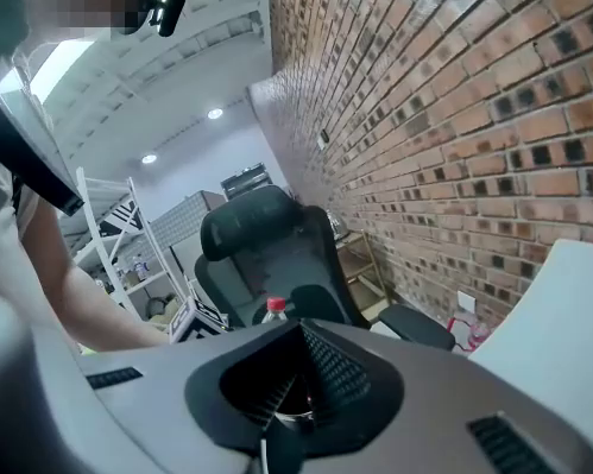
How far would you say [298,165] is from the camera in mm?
2410

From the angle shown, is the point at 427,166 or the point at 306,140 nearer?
the point at 427,166

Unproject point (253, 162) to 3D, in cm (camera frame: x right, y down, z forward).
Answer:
(-122.5, -211.5, 479.1)

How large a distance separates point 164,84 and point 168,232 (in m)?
1.927

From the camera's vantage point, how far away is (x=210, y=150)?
4.725 meters

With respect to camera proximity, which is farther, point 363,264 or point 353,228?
point 353,228

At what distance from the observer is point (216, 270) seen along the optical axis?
59.4 centimetres

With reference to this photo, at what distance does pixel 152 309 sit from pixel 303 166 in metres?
2.268

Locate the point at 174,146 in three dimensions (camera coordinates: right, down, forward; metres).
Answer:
(-3.846, -2.775, 4.638)

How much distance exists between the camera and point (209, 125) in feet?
15.096

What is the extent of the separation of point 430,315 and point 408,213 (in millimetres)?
626

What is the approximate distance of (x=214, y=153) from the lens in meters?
4.746

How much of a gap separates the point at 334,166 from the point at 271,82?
136.5cm

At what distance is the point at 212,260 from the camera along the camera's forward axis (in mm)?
583

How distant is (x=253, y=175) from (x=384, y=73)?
482.9 centimetres

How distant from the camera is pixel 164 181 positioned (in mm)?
4761

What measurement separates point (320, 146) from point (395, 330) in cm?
133.2

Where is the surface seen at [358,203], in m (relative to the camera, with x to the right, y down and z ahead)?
(0.427, -0.229, 1.186)

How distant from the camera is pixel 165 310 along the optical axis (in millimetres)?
1372

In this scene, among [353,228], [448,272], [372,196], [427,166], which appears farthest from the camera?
[353,228]

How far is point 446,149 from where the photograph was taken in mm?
383

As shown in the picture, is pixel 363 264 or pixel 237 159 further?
pixel 237 159

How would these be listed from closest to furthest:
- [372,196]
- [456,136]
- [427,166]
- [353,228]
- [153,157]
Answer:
[456,136] → [427,166] → [372,196] → [353,228] → [153,157]
